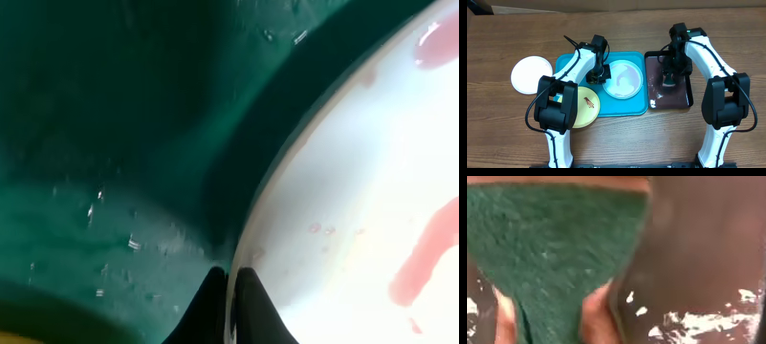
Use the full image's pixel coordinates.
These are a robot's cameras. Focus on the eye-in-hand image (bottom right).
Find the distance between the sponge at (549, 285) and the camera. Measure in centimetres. 9.7cm
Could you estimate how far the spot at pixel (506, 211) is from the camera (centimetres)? 8.8cm
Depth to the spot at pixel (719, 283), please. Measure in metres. 0.135m
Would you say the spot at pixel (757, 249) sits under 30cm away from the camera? yes
